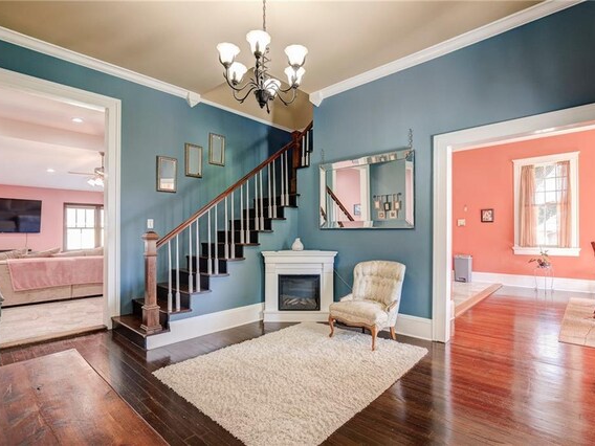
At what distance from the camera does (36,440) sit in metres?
0.79

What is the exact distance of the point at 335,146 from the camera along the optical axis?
4492 millimetres

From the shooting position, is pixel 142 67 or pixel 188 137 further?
pixel 188 137

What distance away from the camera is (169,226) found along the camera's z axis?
4458mm

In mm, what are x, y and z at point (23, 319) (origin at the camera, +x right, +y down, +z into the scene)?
(-3748, 1325, 4124)

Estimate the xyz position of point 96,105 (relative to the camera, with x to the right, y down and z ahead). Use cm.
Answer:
(-244, -143, 370)

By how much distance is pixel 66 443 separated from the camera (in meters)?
0.78

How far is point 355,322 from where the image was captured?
3.28m

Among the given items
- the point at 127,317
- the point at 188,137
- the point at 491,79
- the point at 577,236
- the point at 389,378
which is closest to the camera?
the point at 389,378

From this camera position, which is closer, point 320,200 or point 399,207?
point 399,207

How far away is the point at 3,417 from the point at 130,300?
340 cm

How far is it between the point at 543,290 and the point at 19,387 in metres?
7.92

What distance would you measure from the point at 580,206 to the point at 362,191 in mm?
4979

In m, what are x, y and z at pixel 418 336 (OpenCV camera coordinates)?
(1.40, 1.32, 3.65)

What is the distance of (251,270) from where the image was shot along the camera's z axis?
14.0 feet

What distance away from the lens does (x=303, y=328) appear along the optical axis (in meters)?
3.90

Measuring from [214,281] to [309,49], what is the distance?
116 inches

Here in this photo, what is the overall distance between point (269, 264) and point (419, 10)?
326cm

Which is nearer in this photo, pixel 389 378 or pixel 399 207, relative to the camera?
pixel 389 378

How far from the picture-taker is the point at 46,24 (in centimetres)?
297

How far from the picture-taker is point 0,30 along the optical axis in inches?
118

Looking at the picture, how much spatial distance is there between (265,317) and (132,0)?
3743 mm

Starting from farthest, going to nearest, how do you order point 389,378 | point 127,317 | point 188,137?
point 188,137, point 127,317, point 389,378
